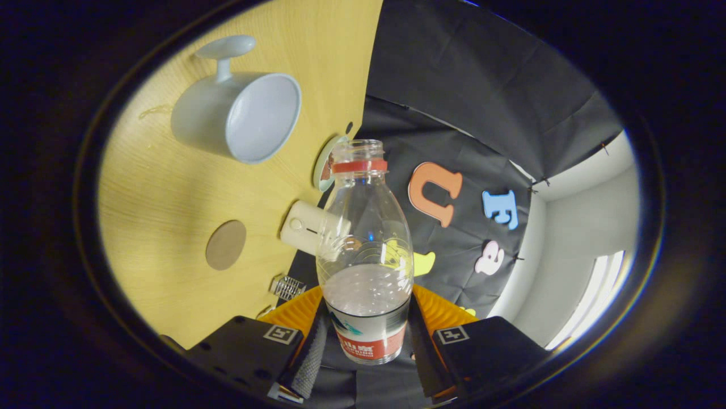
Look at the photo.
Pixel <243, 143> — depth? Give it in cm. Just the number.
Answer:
9
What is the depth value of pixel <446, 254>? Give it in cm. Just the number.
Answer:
91
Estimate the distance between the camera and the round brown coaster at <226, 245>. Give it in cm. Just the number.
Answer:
26
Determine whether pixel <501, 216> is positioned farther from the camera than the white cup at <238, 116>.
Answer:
Yep.
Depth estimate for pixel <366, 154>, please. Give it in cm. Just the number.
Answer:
10
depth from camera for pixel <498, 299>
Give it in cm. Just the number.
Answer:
110
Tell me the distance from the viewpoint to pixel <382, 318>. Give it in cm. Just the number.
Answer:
9
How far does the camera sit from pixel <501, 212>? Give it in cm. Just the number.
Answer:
102
